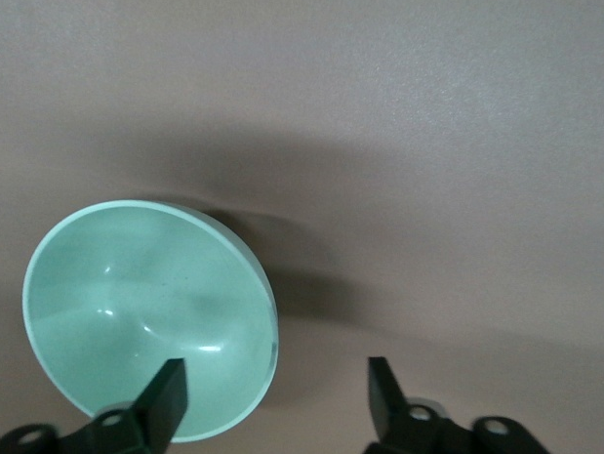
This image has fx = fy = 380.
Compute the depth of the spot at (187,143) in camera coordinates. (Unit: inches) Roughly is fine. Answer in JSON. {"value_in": 8}
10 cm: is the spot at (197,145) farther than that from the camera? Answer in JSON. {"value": true}
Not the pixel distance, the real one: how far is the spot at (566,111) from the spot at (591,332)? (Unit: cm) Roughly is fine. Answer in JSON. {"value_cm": 13}
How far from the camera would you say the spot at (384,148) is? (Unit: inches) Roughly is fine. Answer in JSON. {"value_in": 8}
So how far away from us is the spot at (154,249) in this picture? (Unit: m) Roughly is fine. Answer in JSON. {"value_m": 0.22}
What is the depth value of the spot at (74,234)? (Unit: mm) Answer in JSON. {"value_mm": 201}
